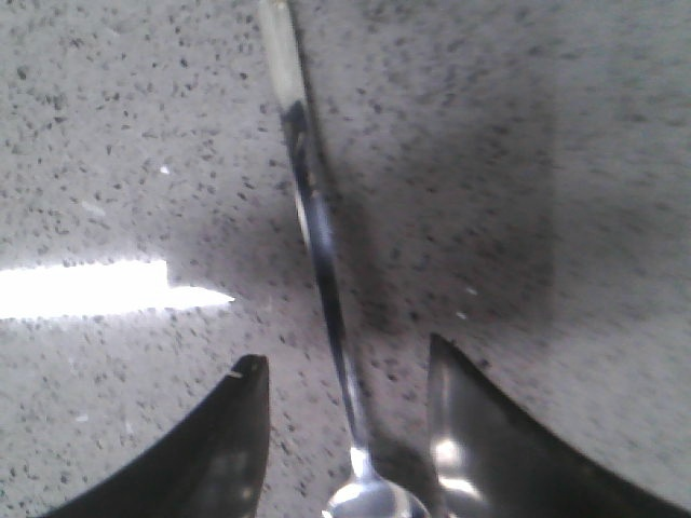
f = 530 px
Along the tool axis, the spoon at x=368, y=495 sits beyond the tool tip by 4 cm.
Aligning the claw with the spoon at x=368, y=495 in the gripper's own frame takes 1 cm right and 7 cm down.
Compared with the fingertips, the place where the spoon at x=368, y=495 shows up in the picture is lower.
